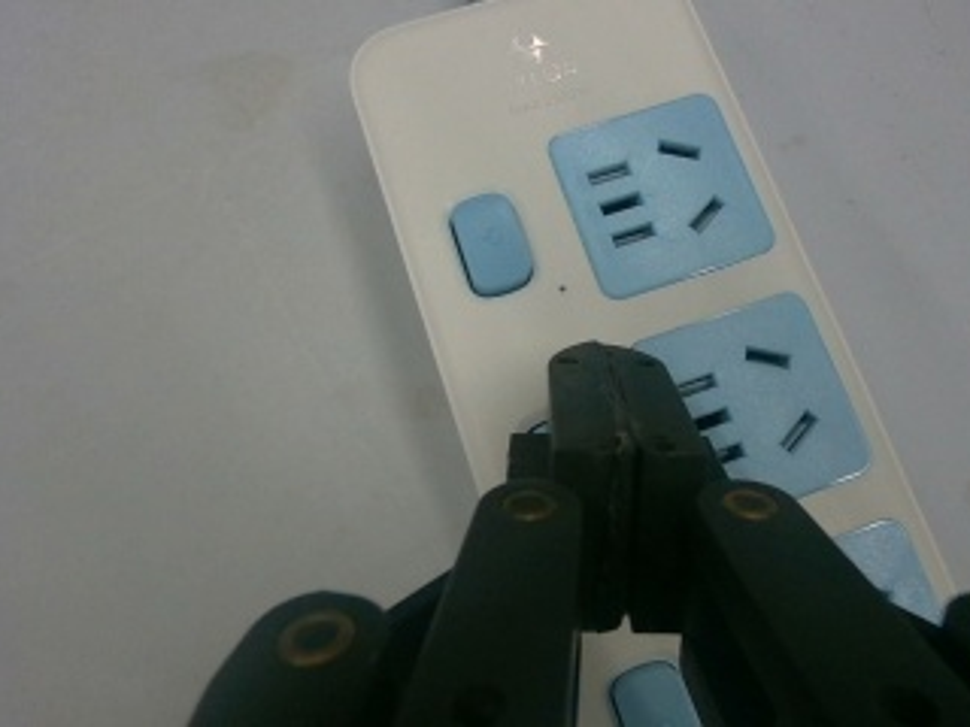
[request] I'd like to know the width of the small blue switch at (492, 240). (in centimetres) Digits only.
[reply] 1.2
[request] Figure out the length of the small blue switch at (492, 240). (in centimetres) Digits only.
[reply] 1.8
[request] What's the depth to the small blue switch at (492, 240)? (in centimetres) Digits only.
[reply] 11.6
